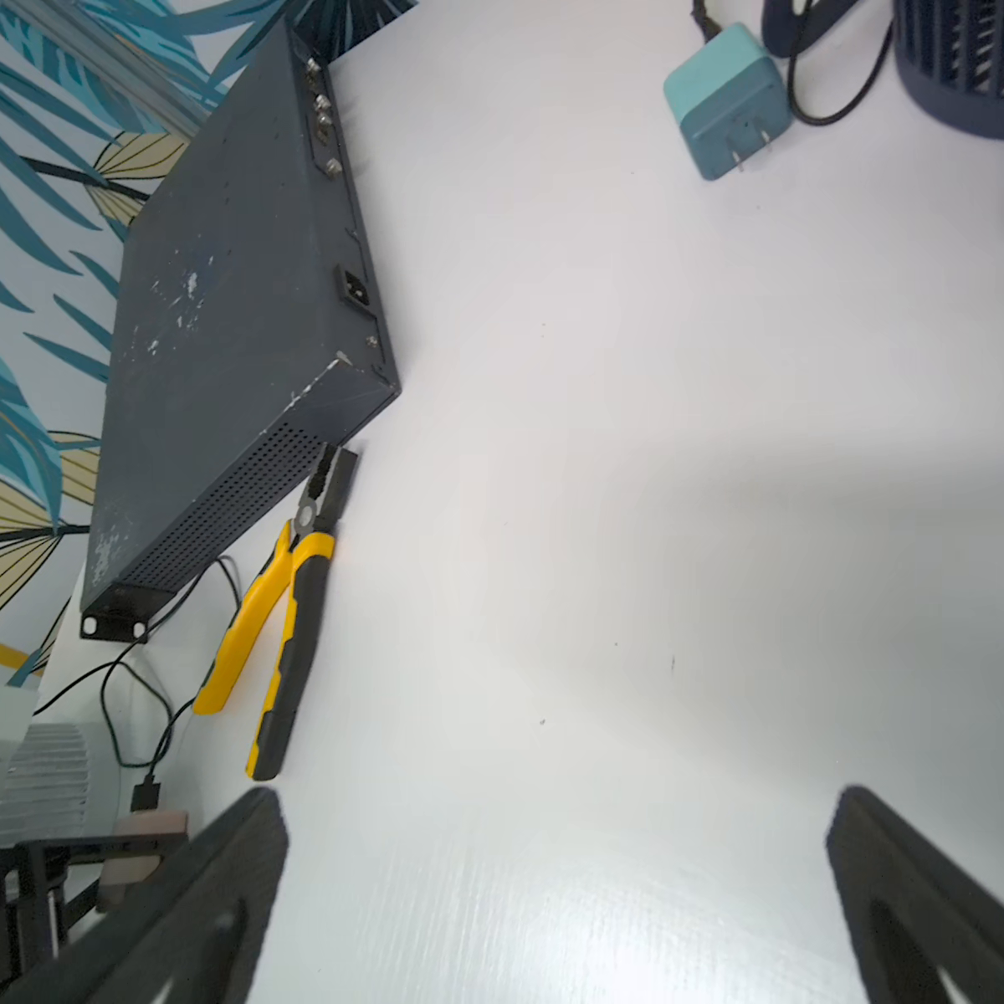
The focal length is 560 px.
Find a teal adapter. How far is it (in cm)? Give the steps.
Position in the image: (726, 89)
Endpoints: (692, 55), (759, 149)
Size in the image = √((759 − 692)² + (149 − 55)²) = 115 px
Real size ≈ 4.8 cm
Distance = focal length × real size ÷ size in the image = 560 × 4.8 ÷ 115 = 23.4 cm
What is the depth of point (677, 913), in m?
0.18
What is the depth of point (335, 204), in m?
0.41
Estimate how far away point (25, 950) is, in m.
0.24
